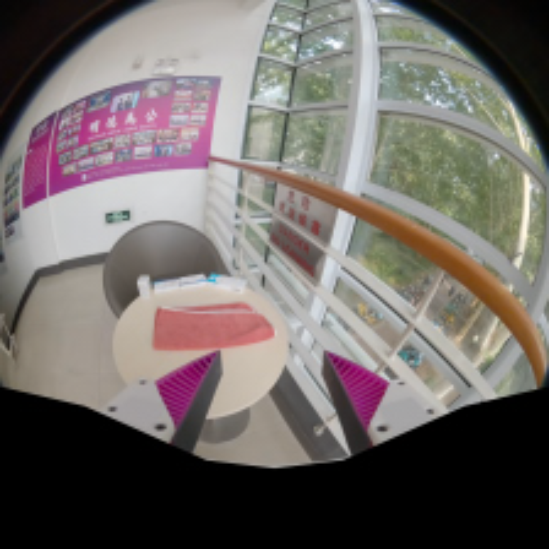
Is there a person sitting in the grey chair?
No, the grey chair is empty.
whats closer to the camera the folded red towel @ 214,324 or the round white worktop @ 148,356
the round white worktop
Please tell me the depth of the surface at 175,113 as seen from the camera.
1.61 m
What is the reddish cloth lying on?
It is lying on a round, pale tabletop next to a railing and large windows.
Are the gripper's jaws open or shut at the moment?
They are open.
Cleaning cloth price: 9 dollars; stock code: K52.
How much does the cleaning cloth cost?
The cleaning cloth costs 9 dollars.
